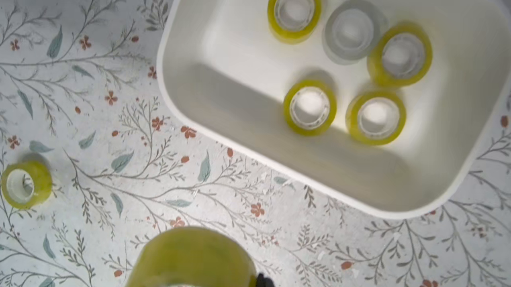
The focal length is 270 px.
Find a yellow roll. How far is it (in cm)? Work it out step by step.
Pixel: (25, 179)
Edge pixels: (21, 163), (31, 206)
Apparent span = √((31 − 21)² + (206 − 163)²) = 44 px
True span ≈ 4.6 cm
Depth = focal length × true span / apparent span = 270 × 4.6 / 44 = 28.2 cm
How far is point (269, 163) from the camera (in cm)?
20.8
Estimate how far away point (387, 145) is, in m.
0.257
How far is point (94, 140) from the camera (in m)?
0.300
